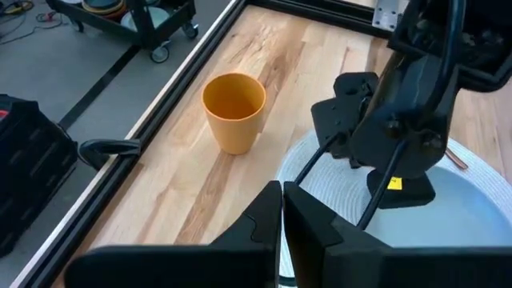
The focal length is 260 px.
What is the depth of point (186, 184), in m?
0.362
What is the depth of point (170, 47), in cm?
165.5
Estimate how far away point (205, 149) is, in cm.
39.4
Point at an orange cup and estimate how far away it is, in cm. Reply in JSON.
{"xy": [233, 111], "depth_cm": 37.1}
